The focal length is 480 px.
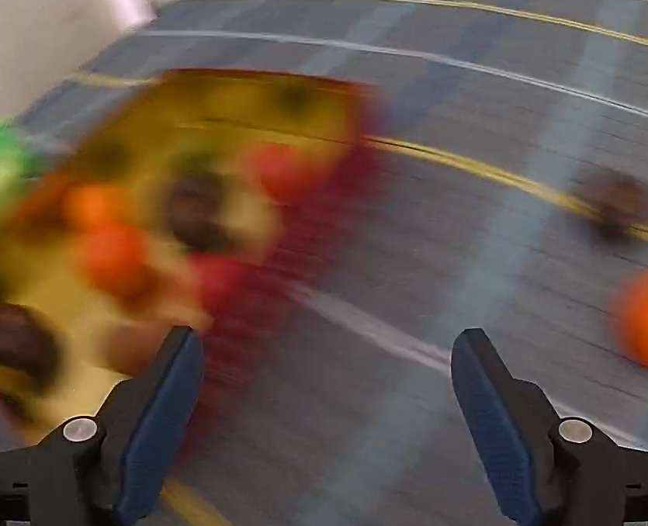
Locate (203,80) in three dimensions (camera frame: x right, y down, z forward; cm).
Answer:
(-8.5, -12.7, 31.2)

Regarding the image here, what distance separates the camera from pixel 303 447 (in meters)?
0.181

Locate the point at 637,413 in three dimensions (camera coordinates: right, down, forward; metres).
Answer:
(0.122, 0.063, 0.152)

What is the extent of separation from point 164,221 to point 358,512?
0.180 metres

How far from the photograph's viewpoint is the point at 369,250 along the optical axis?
237 millimetres

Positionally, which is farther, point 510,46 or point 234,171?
point 510,46

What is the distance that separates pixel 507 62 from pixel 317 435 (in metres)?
0.292

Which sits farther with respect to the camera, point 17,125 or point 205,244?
point 17,125

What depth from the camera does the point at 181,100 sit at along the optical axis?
1.092 ft

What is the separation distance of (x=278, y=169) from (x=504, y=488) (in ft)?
0.694

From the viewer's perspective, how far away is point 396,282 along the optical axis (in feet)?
0.724

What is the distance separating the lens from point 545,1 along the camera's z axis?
0.376 metres

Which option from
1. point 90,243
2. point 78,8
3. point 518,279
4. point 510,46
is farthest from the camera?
point 78,8

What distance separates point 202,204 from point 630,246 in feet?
0.733

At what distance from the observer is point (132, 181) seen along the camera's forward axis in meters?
0.320

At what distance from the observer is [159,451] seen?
85 millimetres

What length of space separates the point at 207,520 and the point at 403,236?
16.0cm

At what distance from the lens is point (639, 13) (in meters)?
0.334

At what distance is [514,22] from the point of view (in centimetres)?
35.7

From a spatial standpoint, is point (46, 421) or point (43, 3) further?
point (43, 3)

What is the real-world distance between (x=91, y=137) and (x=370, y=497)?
0.891ft

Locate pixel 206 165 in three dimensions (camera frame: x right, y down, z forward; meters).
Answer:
(-0.073, -0.060, 0.288)

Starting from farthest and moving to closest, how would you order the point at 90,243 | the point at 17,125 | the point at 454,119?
the point at 17,125
the point at 454,119
the point at 90,243
